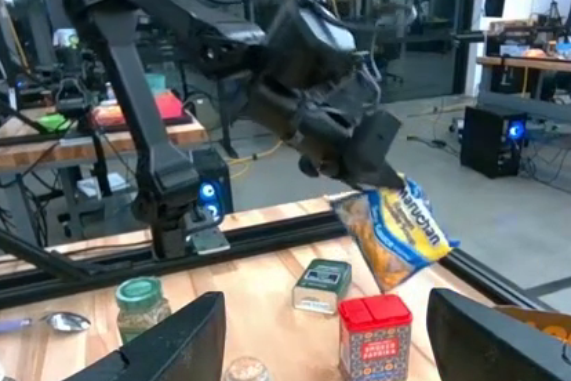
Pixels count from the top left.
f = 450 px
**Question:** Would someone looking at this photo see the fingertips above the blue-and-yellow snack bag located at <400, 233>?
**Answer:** no

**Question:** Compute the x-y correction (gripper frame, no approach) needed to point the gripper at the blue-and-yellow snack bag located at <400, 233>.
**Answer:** right: 10.7 centimeters and down: 11.5 centimeters

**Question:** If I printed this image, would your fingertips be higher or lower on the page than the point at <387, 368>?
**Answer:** higher

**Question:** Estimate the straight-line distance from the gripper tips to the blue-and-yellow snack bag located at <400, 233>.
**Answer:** roughly 40.4 centimeters

